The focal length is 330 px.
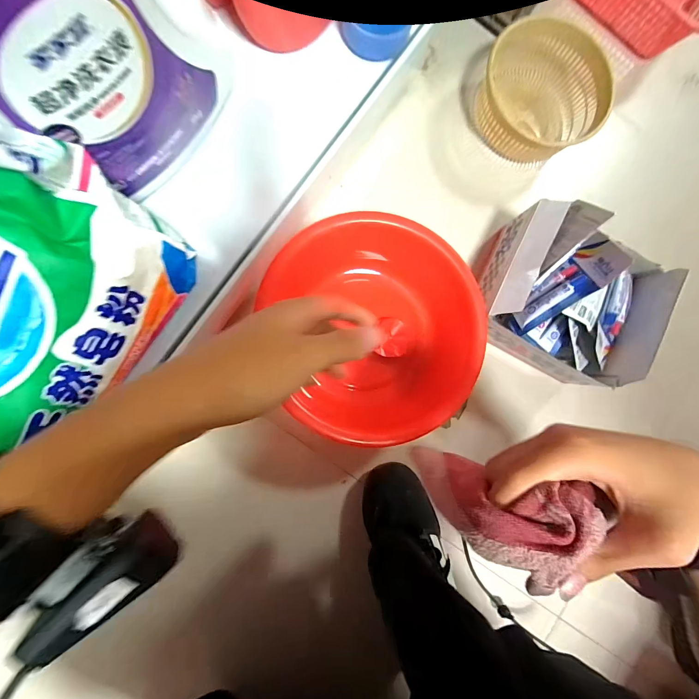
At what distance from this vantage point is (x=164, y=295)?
29.7 centimetres

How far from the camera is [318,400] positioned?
1.643 feet

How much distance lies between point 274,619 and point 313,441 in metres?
0.283

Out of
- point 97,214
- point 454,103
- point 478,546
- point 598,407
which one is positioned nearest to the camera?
point 478,546

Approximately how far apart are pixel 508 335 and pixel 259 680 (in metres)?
0.643

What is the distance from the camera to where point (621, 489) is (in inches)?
7.79

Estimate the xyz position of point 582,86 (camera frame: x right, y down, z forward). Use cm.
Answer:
(41.2, -46.4, 59.5)

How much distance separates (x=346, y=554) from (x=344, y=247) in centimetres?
45.7

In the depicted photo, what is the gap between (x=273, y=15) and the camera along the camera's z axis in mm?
367

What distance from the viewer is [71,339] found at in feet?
0.829

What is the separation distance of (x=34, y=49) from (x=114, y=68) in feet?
0.159

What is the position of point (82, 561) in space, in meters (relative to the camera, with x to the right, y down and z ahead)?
(-0.125, 0.099, 0.154)

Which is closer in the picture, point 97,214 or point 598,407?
point 97,214

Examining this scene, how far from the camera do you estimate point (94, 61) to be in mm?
218

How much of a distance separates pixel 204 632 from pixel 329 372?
1.489 ft

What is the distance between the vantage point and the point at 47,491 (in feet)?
0.430

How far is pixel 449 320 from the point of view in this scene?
498 mm

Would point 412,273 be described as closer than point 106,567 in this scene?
No

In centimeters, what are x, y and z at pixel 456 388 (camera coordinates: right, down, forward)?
(15.0, 5.5, 46.6)

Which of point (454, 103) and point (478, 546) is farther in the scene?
point (454, 103)

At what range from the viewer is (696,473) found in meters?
0.196

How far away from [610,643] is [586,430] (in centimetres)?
64.7

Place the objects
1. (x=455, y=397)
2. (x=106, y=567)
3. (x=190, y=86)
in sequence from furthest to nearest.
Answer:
(x=455, y=397), (x=190, y=86), (x=106, y=567)
